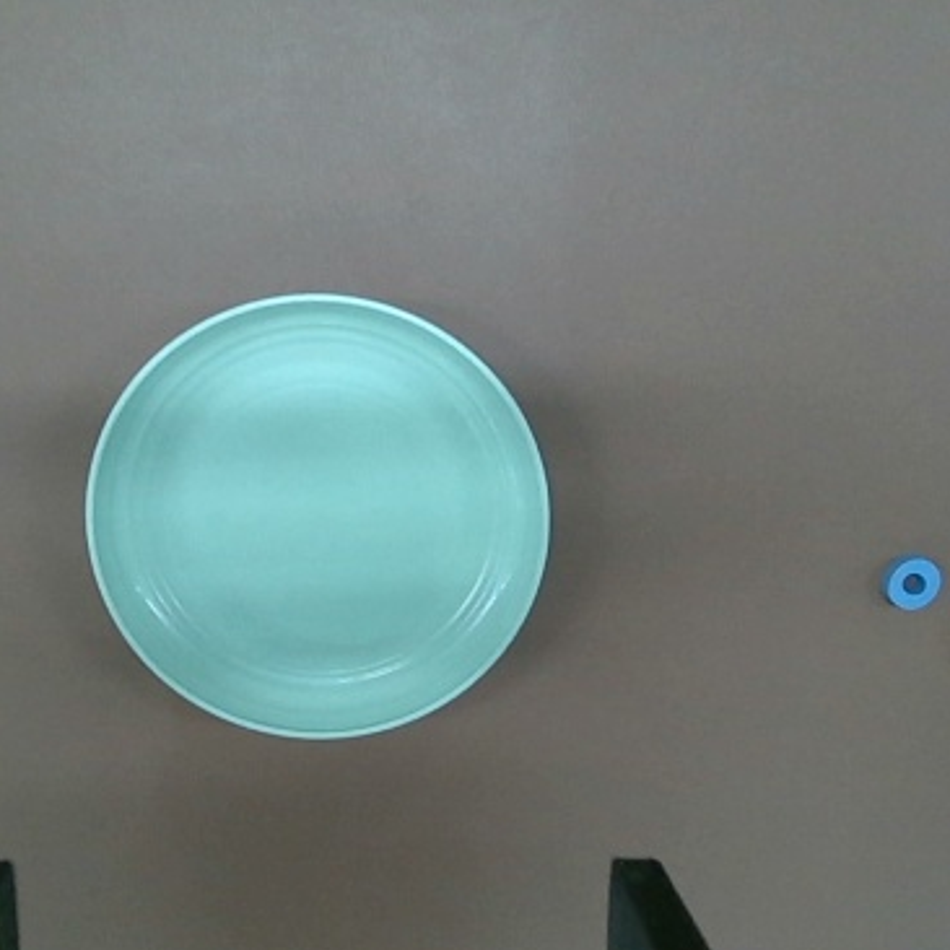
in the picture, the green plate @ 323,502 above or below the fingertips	above
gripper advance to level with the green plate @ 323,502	11.4 inches
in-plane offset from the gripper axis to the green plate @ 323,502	left 0.6 inches / up 1.5 inches
